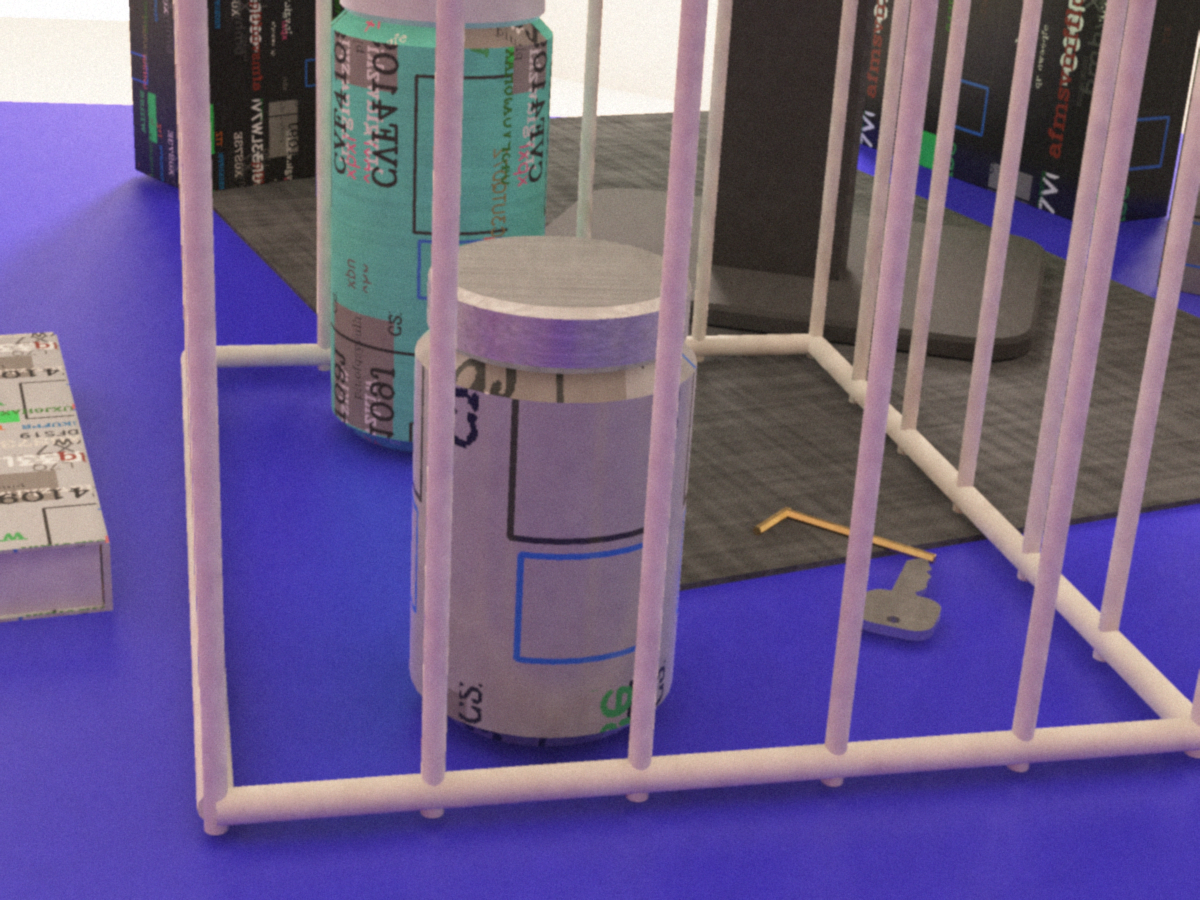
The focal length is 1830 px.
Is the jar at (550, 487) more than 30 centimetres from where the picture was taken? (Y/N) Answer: Y
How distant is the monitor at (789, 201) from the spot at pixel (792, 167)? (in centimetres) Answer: 1.4 centimetres
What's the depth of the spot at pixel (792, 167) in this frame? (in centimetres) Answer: 75.3 centimetres
